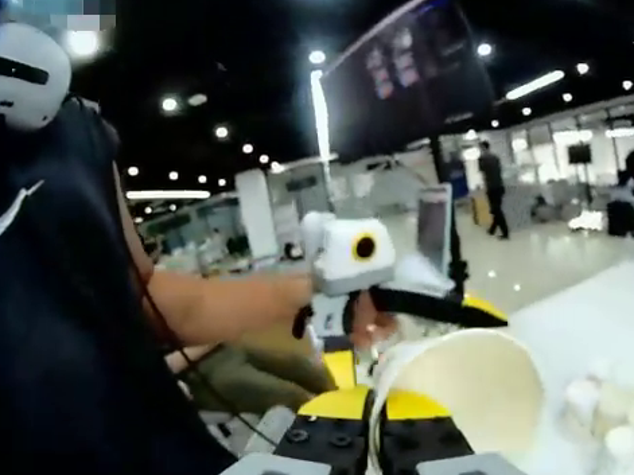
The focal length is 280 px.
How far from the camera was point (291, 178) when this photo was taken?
19.855ft

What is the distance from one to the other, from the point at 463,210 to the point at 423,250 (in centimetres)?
526.3

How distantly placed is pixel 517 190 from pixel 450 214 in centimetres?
516.1

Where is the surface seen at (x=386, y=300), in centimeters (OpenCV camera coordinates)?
(6.9, 6.3, 27.3)

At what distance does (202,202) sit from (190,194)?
1.116ft

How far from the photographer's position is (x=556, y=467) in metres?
0.187

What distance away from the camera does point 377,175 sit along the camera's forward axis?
6053 millimetres

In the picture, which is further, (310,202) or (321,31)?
(310,202)

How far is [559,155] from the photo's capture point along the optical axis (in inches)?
145.99

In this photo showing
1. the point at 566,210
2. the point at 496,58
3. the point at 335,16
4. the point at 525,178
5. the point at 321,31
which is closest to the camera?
the point at 335,16

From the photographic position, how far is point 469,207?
205.18 inches

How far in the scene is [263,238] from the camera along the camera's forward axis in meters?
6.109

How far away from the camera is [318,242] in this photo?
273 millimetres

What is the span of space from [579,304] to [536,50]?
382.8cm

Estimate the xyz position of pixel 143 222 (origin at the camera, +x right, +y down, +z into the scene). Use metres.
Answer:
(-4.065, -0.420, 5.748)

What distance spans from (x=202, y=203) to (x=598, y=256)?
7134mm

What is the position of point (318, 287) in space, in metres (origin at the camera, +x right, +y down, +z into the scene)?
(0.001, 0.048, 0.276)

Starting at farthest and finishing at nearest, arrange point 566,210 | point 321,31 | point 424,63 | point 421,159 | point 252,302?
point 421,159 → point 566,210 → point 321,31 → point 424,63 → point 252,302

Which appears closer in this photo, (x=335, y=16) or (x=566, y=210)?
(x=335, y=16)

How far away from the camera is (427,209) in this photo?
0.780 m

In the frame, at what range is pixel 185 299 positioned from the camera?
32.3cm

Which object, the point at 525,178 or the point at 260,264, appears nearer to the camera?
the point at 260,264

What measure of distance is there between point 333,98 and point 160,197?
5.862 metres
